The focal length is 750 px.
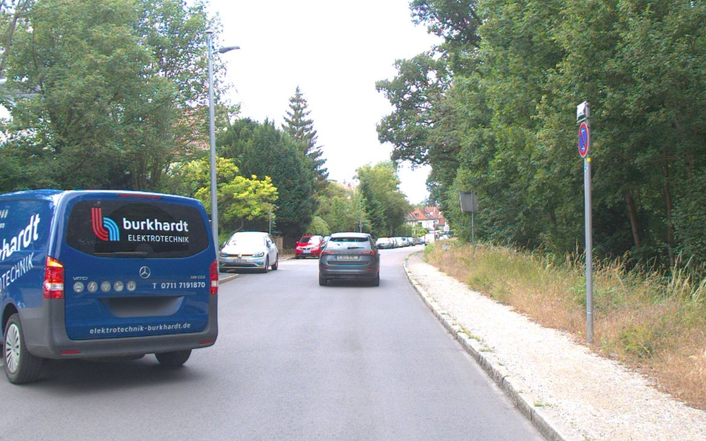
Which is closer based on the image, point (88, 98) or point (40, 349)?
point (40, 349)

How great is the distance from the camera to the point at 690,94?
13.0m

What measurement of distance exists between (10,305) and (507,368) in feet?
16.7

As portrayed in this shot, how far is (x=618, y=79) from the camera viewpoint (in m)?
14.4

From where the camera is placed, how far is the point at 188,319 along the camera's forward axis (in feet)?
24.4

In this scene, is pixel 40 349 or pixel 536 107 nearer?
pixel 40 349

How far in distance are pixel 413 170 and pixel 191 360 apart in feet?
222

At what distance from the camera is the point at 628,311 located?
30.9 ft

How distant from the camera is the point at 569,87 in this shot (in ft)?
48.2

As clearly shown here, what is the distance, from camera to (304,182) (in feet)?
169

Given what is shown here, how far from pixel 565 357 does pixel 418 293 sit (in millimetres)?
10433

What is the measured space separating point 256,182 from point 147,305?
4386 cm

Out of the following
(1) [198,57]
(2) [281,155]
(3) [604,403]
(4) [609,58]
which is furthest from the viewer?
(2) [281,155]

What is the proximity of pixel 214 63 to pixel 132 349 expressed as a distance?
19.8 metres

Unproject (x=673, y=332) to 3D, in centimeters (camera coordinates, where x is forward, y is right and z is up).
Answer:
(794, 339, -113)

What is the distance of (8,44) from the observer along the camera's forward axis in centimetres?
2106

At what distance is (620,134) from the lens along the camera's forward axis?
13975 mm

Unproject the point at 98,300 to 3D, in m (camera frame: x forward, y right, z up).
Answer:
(6.87, -2.31, -0.70)

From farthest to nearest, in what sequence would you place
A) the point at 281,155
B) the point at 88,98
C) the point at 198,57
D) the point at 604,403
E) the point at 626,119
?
the point at 281,155
the point at 198,57
the point at 88,98
the point at 626,119
the point at 604,403

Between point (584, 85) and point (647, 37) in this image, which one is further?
point (584, 85)

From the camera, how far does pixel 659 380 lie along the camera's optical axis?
23.3 feet

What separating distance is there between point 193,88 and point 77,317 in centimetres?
2049

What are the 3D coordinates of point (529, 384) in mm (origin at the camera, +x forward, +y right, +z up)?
(7001, 1649, -1455)
